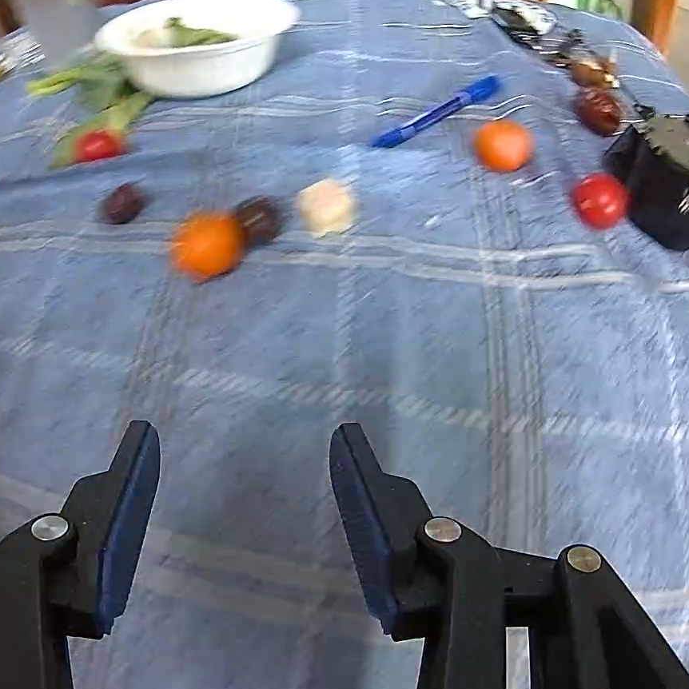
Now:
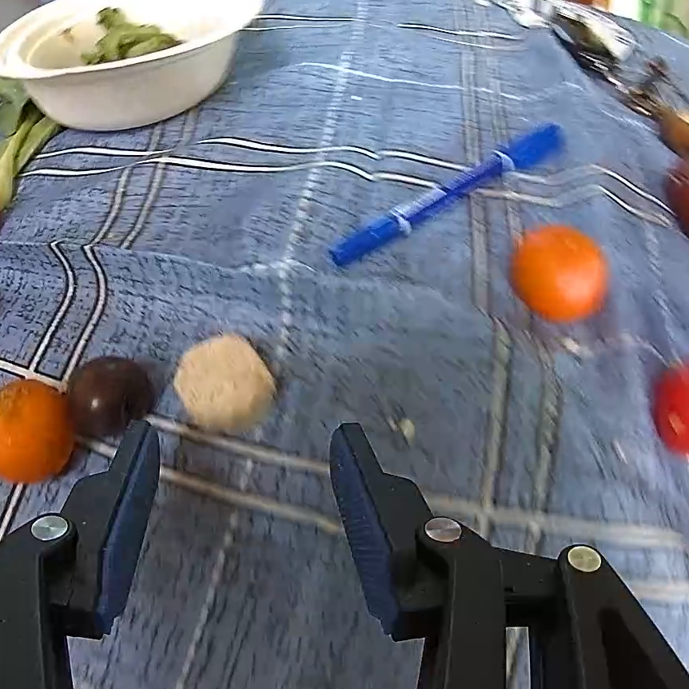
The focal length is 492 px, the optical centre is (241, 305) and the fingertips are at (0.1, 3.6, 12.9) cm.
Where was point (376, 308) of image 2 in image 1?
[405, 164]
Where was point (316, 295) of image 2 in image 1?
[370, 160]
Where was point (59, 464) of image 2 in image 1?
[229, 265]
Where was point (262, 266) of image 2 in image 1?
[336, 149]
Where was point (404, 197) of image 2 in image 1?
[406, 120]
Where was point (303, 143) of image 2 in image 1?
[337, 97]
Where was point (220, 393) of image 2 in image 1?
[329, 203]
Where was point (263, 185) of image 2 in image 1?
[316, 121]
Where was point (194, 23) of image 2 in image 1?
[244, 26]
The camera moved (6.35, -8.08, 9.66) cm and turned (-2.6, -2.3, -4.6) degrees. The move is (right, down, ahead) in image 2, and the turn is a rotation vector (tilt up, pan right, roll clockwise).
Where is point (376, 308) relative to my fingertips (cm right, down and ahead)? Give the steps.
In image 1: (405, 164)
Lens distortion: too large to triangulate
Estimated depth ~ 14.5 cm
Right of the camera = (x - centre x) * depth / focal length = (376 - 241) * 14.5 / 492 = 4.0 cm
Down from the camera = (y - centre y) * depth / focal length = (308 - 305) * 14.5 / 492 = 0.1 cm
Offset = (right, down, depth) - fingertips = (4.0, 0.1, 14.5) - (0.1, 3.6, 12.9) = (3.9, -3.5, 1.6) cm
If I closed now, would that point be between the fingertips? no
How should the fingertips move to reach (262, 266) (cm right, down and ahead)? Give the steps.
In image 1: (336, 149)
Lens distortion: too large to triangulate
Estimated depth ~ 15.7 cm
Right of the camera = (x - centre x) * depth / focal length = (262 - 241) * 15.7 / 492 = 0.7 cm
Down from the camera = (y - centre y) * depth / focal length = (266 - 305) * 15.7 / 492 = -1.2 cm
Offset = (right, down, depth) - fingertips = (0.7, -1.2, 15.7) - (0.1, 3.6, 12.9) = (0.6, -4.8, 2.8) cm
If I closed now, would that point be between the fingertips? no
